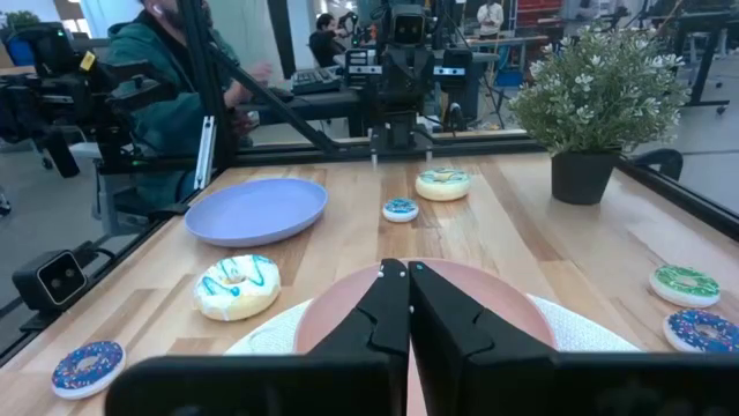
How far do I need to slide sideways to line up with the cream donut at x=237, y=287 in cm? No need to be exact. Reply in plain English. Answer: 14 cm to the left or so.
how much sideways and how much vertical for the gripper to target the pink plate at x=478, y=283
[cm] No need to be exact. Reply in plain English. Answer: 9 cm to the right and 13 cm down.
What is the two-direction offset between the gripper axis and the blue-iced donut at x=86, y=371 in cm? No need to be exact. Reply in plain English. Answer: 23 cm to the left and 16 cm down should do it.
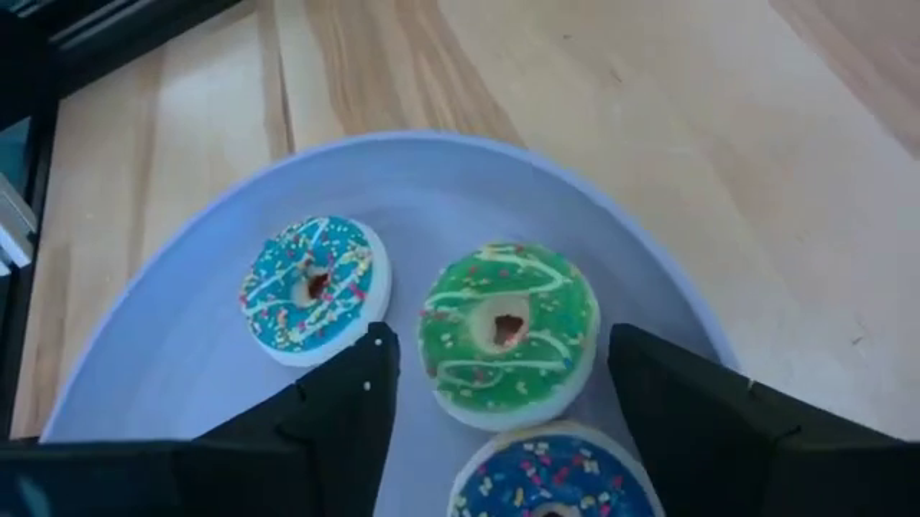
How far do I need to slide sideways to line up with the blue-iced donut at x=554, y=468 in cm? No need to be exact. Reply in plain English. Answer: 1 cm to the right or so.
